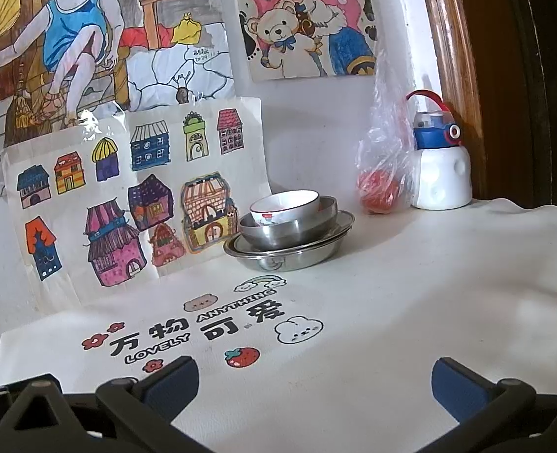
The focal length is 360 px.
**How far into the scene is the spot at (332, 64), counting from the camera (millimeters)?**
563 millimeters.

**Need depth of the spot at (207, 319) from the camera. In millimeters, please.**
343 millimeters.

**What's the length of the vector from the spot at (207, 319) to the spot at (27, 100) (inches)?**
14.6 inches.

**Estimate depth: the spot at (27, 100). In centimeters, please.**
37.4 centimeters.

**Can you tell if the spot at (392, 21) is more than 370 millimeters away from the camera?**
Yes.

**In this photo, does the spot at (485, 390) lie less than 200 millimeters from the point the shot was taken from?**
Yes.

